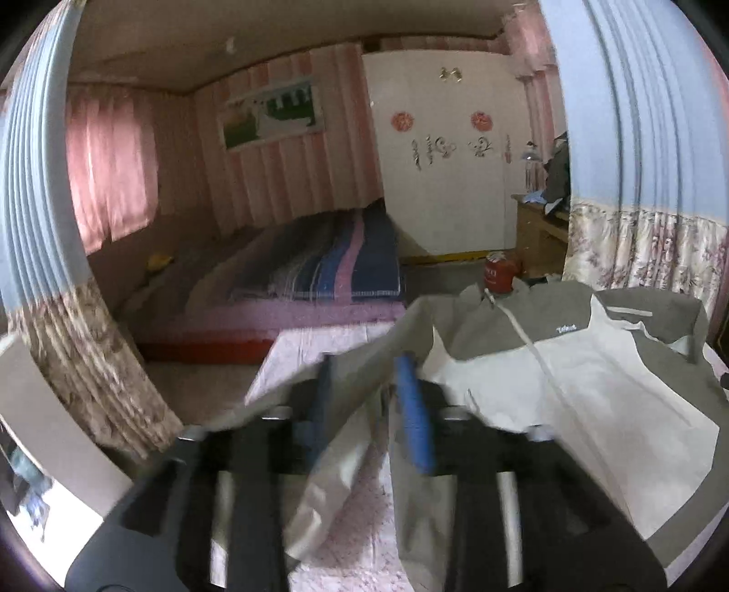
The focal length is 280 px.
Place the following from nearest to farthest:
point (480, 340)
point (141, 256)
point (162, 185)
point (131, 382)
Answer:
point (480, 340) < point (131, 382) < point (141, 256) < point (162, 185)

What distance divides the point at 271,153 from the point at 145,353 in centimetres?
247.2

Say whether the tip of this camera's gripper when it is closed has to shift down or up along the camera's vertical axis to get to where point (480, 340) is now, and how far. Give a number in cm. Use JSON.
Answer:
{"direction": "down", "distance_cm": 5.2}

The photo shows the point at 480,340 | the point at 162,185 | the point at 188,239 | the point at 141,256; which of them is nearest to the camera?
the point at 480,340

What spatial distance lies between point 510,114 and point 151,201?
142.66 inches

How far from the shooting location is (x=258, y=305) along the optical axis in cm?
141.9

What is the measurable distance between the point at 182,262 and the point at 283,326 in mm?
1456

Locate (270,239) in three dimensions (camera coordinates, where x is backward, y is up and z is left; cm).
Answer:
(-231.9, 45.3, 81.5)

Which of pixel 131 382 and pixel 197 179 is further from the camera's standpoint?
pixel 197 179

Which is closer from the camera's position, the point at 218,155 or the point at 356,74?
the point at 356,74

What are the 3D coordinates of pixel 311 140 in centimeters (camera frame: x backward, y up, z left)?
(-277.6, 169.4, 59.7)

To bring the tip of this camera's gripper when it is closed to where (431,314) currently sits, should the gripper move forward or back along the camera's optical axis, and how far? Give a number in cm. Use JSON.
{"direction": "forward", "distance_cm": 34.3}

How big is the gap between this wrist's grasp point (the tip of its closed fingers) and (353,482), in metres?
0.262

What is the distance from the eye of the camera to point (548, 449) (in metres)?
0.060

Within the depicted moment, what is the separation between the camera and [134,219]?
1.920 meters

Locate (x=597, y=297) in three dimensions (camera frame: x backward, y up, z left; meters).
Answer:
(-0.436, -0.011, -0.482)

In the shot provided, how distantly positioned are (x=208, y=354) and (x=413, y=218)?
6.849 ft

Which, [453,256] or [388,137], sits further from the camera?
[453,256]

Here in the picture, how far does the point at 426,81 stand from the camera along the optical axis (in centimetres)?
200.0

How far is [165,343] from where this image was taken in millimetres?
1611

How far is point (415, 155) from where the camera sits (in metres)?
2.314

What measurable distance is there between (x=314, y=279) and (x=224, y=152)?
8.495 feet

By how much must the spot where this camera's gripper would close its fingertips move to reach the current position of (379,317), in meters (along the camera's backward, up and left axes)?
(-1.269, -0.093, -0.071)

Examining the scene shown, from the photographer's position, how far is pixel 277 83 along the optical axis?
2.447m

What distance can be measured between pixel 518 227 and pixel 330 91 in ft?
7.835

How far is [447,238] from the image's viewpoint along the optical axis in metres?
2.640

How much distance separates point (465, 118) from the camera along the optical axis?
2.122 m
